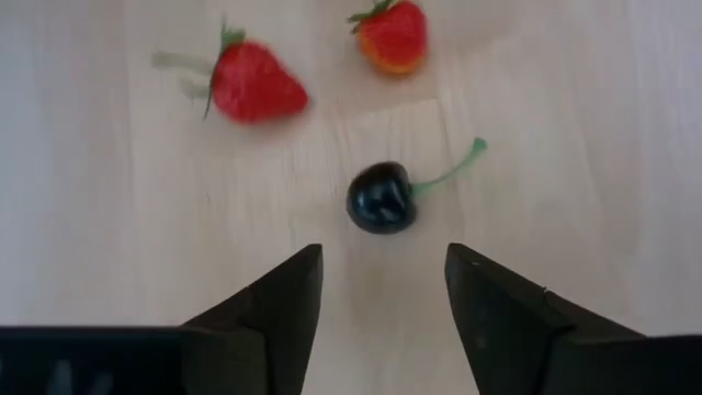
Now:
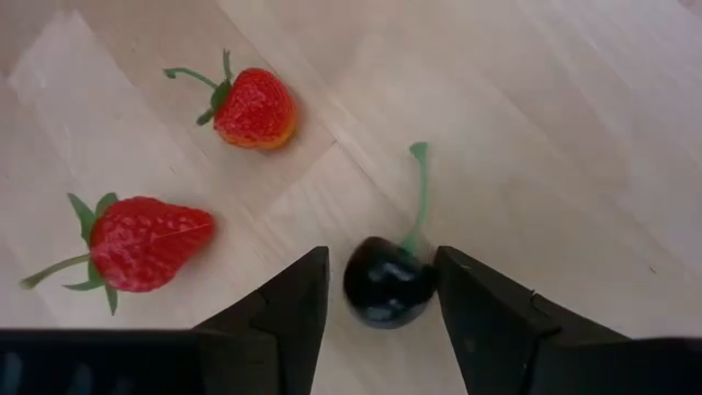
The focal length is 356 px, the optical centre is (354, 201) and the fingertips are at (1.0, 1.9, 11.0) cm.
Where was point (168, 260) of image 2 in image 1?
[263, 107]
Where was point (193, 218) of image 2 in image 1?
[297, 89]
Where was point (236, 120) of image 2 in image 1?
[379, 33]
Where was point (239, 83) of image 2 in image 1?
[400, 8]
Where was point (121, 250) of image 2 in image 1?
[240, 77]
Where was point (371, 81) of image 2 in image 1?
[489, 70]
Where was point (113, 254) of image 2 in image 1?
[233, 77]
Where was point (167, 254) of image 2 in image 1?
[266, 101]
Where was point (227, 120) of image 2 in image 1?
[372, 29]
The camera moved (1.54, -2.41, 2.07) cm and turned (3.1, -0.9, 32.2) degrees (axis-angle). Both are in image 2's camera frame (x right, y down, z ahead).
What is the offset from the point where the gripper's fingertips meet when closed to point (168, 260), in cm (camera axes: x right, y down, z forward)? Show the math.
In image 1: (263, 107)
Lens distortion: small
Without the rotation = (263, 107) rotated by (-3.1, 0.9, -32.2) degrees = (239, 187)
Disparity in y = 187 − 260 = -73 px
Pixels from centre = 187 − 201 = -14 px
Depth = (focal length × move down − pixels from centre × move ahead) ÷ disparity = (356 × (-2.41) − (-14) × 2.07) ÷ (-73) = (-857.96 − (-28.98)) ÷ (-73) = -828.98 ÷ (-73) = 11.4 cm
Right of the camera = (x − centre x) × depth ÷ focal length = (168 − 354) × 11.4 ÷ 356 = -6.0 cm
Down from the camera = (y − centre y) × depth ÷ focal length = (260 − 201) × 11.4 ÷ 356 = 1.9 cm
Offset = (right, down, depth) − fingertips = (-6.0, 1.9, 11.4) − (1.0, 1.9, 11.0) = (-7.0, 0.0, 0.4) cm
Between the fingers? no
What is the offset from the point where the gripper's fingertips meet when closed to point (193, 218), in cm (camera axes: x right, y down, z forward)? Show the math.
In image 1: (297, 89)
Lens distortion: small
Without the rotation = (297, 89) rotated by (-3.1, 0.9, -32.2) degrees = (258, 154)
Disparity in x = 258 − 193 = 65 px
Pixels from centre = 258 − 354 = -96 px
Depth = (focal length × move right − pixels from centre × move ahead) ÷ disparity = (356 × 1.54 − (-96) × 2.07) ÷ 65 = (548.24 − (-198.72)) ÷ 65 = 746.96 ÷ 65 = 11.5 cm
Right of the camera = (x − centre x) × depth ÷ focal length = (193 − 354) × 11.5 ÷ 356 = -5.2 cm
Down from the camera = (y − centre y) × depth ÷ focal length = (218 − 201) × 11.5 ÷ 356 = 0.5 cm
Offset = (right, down, depth) − fingertips = (-5.2, 0.5, 11.5) − (1.0, 1.9, 11.0) = (-6.2, -1.4, 0.5) cm
Between the fingers? no
